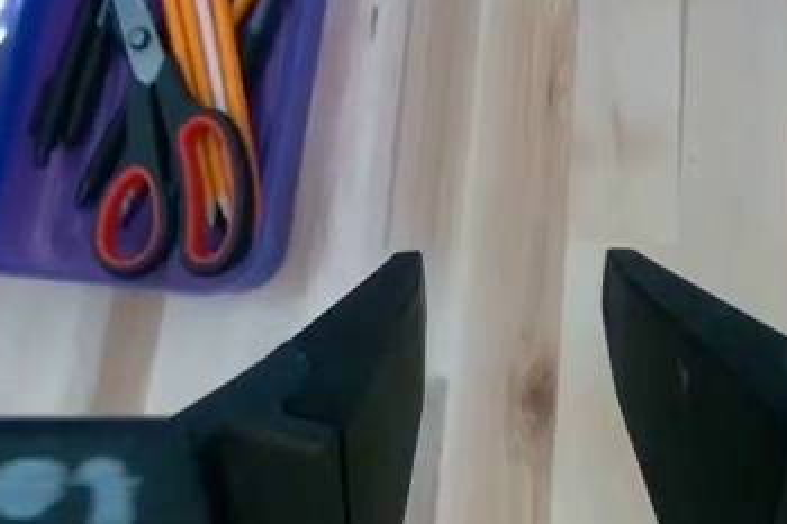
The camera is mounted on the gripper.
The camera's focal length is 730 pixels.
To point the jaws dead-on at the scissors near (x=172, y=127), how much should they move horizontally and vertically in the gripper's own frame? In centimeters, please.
left: 13.2 centimeters and down: 3.9 centimeters
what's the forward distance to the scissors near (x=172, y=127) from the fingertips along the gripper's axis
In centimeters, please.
approximately 20.2 centimeters
